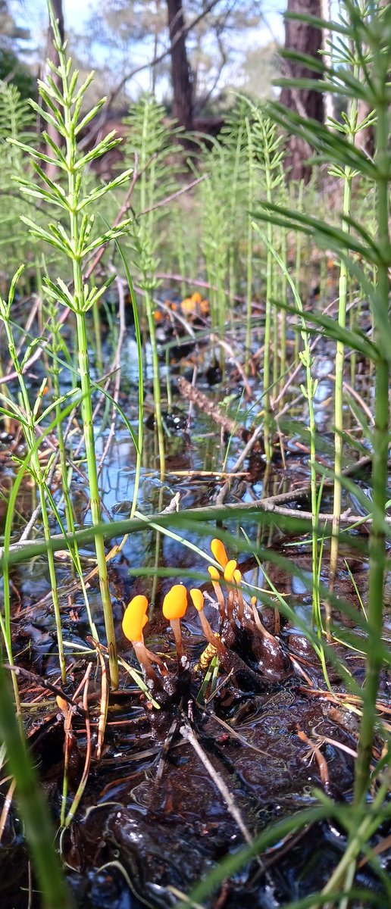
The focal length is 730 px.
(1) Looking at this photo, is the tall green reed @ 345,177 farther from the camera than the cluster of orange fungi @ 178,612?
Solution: yep
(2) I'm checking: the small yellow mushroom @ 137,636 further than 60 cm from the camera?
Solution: nope
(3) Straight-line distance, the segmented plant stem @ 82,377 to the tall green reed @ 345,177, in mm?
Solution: That's roughly 151 mm.
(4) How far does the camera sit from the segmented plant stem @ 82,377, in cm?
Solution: About 27.1 cm from the camera.
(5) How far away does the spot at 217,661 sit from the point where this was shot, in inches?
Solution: Its depth is about 11.4 in.
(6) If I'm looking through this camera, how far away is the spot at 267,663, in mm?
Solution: 297 mm or so.
